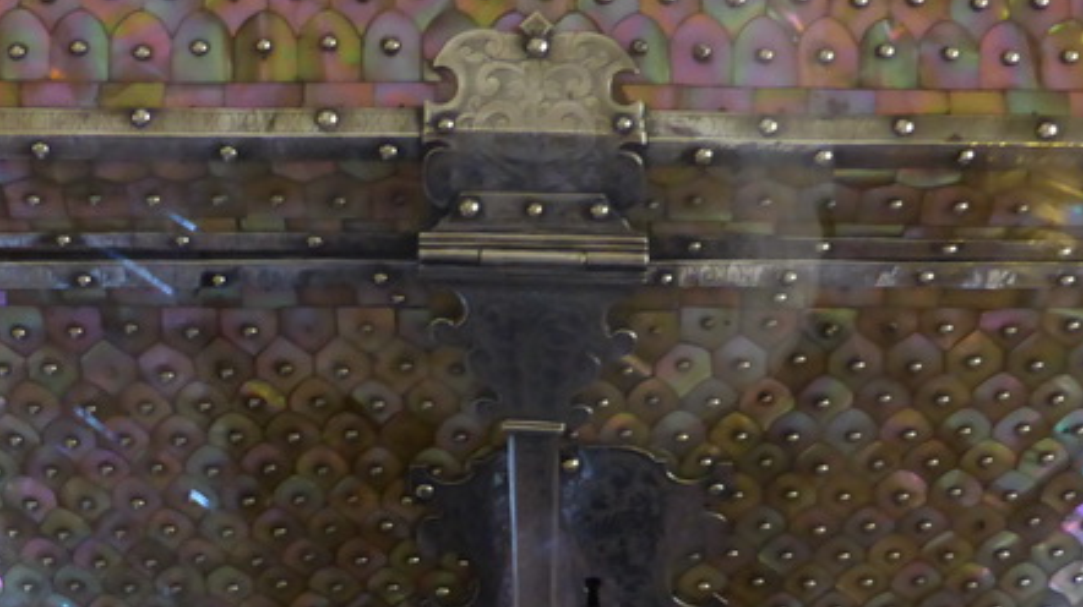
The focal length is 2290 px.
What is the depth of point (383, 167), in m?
0.653
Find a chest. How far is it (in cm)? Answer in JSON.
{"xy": [569, 245], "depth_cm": 65.6}
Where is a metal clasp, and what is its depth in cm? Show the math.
Position in the image: (532, 152)
Edge pixels: (525, 20), (540, 265)
Apparent size = sqrt((540 - 525)^2 + (265 - 20)^2) = 245 px
Physical size: about 7.0 cm
Depth = focal length * physical size / apparent size = 2290 * 7.0 / 245 = 65.4 cm
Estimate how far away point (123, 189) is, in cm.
65.8
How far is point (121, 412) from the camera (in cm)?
70.1
